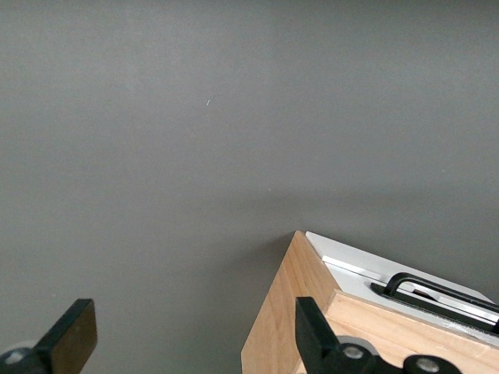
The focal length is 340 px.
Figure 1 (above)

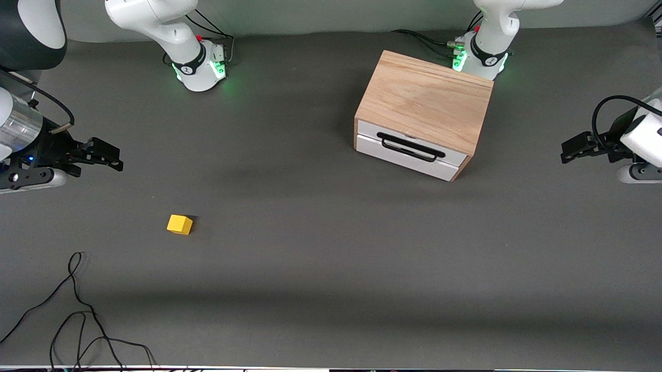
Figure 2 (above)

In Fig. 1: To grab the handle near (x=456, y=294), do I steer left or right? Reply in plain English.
To center on the handle near (x=456, y=294), the arm must translate right.
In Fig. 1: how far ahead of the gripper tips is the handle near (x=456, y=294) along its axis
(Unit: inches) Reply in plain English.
The remaining forward travel before the fingers are even with the handle near (x=456, y=294) is 10.2 inches.
